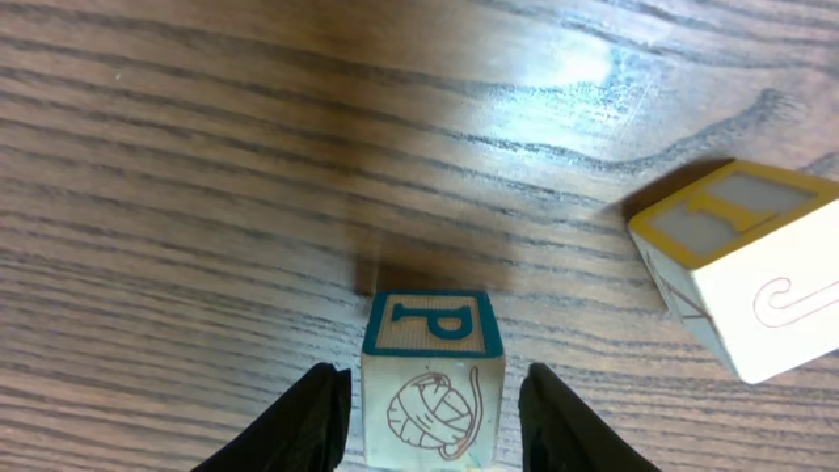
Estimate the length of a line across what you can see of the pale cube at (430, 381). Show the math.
Real span ≈ 2.9 cm
Opposite edges: (361, 381), (502, 381)
Apparent span = 502 - 361 = 141 px
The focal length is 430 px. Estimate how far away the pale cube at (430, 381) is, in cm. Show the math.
Distance from the camera = focal length × real span / apparent span = 430 × 2.9 / 141 = 8.8 cm
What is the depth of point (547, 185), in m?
0.10
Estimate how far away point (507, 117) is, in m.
0.10
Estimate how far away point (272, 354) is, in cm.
12.0
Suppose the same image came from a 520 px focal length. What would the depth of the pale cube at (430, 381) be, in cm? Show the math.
Distance from the camera = focal length × real span / apparent span = 520 × 2.9 / 141 = 10.7 cm
